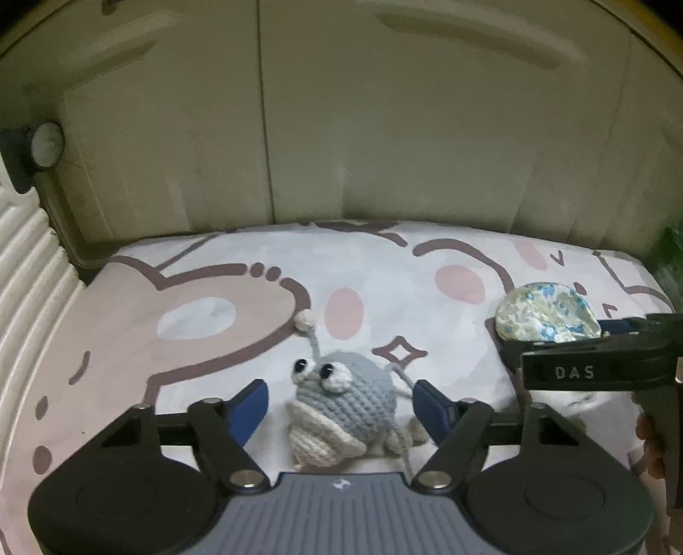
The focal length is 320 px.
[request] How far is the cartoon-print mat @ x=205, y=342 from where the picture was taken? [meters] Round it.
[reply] 0.21 meters
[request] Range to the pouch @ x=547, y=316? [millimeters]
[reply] 204 millimeters
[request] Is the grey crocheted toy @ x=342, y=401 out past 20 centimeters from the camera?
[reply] No
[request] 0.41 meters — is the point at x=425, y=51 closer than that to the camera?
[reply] Yes
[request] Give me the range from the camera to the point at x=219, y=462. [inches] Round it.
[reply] 3 inches
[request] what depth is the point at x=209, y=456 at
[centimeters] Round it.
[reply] 7 centimeters
